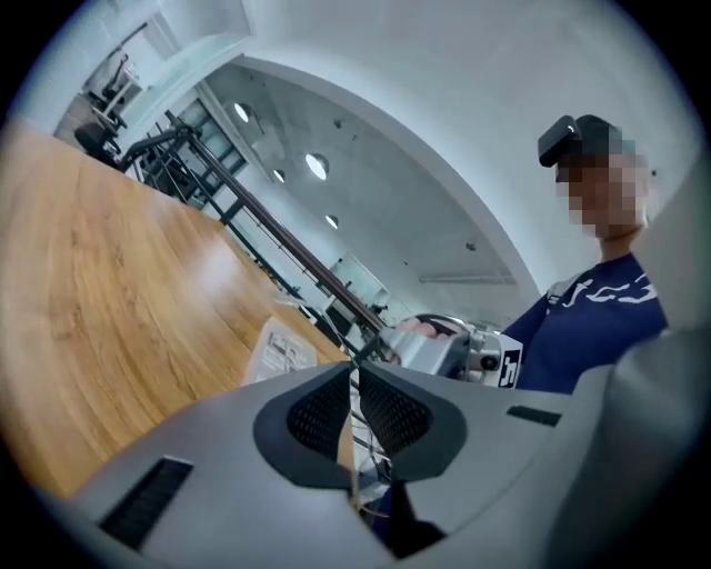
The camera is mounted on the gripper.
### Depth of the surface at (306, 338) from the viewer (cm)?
61

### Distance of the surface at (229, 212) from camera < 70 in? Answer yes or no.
yes

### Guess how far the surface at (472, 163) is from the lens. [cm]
105

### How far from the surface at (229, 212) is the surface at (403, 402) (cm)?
132

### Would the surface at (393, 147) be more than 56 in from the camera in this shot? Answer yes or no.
yes

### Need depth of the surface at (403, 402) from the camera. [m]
0.07

